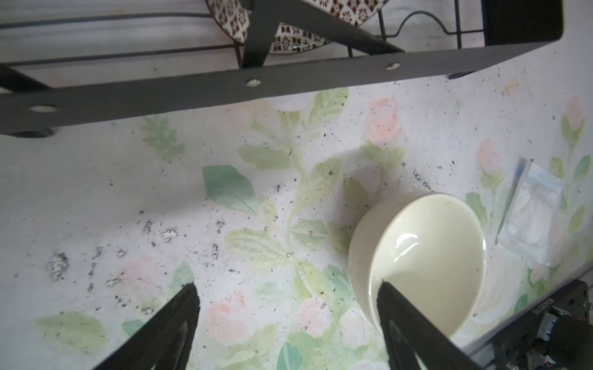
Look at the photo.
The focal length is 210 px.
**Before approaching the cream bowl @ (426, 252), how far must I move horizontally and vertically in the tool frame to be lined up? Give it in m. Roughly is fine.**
0.13 meters right, then 0.06 meters down

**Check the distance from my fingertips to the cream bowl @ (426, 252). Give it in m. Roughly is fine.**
0.17 meters

